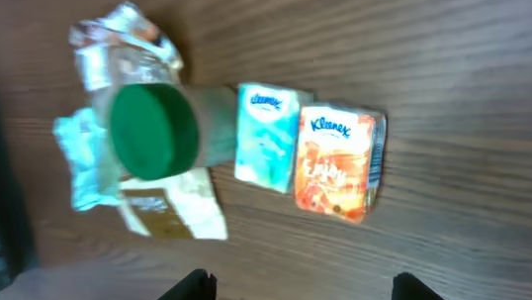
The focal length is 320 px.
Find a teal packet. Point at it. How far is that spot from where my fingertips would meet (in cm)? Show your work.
Where the fingertips would meet: at (310, 287), depth ≈ 9.5 cm
Teal packet: at (270, 103), depth ≈ 22.5 cm
Ahead = object depth − fingertip depth = 22.5 − 9.5 = 13.0 cm
Right of the fingertips ≈ -2.8 cm
Down from the fingertips ≈ -8.1 cm
Straight-line distance = √(ahead² + right² + down²) = √(13.0² + (-2.8)² + (-8.1)²) = 15.6 cm
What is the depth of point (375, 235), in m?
0.239
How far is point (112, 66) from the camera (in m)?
0.287
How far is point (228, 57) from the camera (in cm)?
26.7
